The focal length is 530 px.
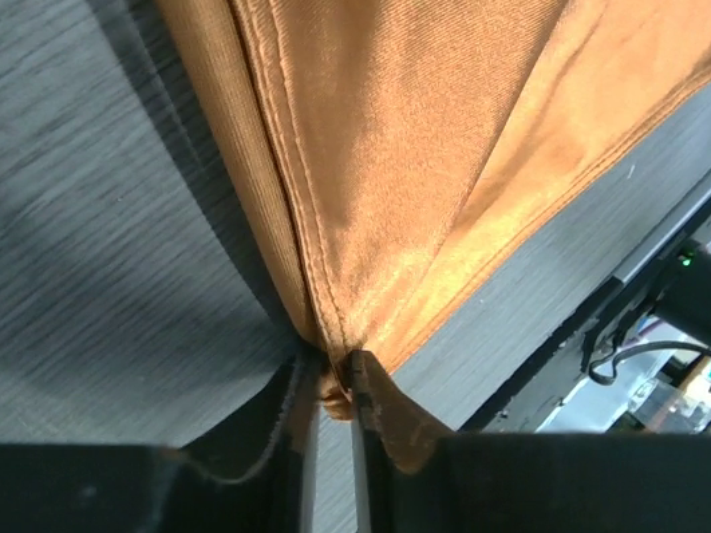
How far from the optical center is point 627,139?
0.729ft

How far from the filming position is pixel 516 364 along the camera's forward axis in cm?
30.8

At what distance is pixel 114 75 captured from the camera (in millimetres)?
78

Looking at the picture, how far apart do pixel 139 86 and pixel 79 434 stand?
74mm

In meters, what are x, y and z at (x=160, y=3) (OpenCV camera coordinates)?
(-0.028, -0.038, 0.077)

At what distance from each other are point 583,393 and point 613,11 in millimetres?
402

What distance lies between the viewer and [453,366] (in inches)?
9.43

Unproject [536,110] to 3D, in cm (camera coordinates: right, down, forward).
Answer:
(5.7, -4.9, 16.8)

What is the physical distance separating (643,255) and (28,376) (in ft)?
1.25

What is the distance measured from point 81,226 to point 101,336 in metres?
0.03

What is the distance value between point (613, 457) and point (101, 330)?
0.09 m

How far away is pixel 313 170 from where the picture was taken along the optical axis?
113 millimetres

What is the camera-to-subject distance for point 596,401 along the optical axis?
573 mm

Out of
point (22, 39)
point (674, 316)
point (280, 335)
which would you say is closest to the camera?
point (22, 39)

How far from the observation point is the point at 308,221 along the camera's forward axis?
0.384ft

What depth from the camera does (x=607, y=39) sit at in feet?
0.58

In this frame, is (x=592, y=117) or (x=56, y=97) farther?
(x=592, y=117)

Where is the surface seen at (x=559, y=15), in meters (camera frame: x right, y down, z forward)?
(0.056, -0.069, 0.147)

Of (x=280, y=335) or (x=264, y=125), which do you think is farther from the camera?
(x=280, y=335)

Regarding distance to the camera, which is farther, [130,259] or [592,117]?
[592,117]

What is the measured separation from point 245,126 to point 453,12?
57 millimetres

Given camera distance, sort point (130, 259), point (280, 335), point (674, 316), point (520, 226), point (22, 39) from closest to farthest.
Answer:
point (22, 39)
point (130, 259)
point (280, 335)
point (520, 226)
point (674, 316)

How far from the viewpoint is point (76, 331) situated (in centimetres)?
9.6
